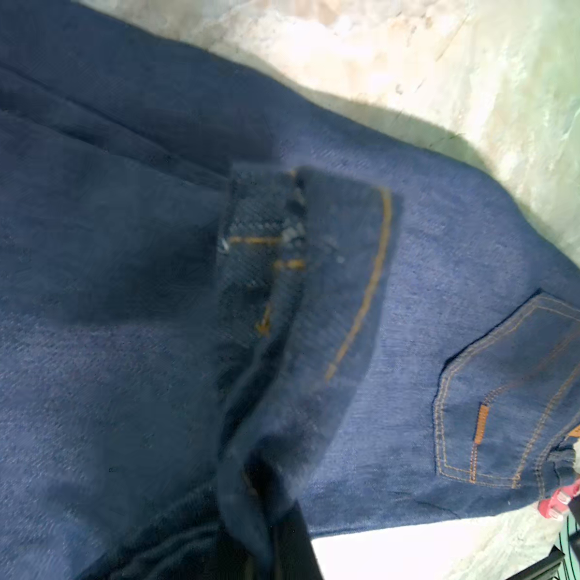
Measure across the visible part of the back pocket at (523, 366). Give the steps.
Real size ≈ 14.4 cm
Edges: (460, 479), (561, 300)
Apparent size = √((561 − 460)² + (479 − 300)²) = 206 px
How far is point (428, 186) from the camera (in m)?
0.152
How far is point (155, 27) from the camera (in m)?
0.112
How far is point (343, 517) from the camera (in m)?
0.216
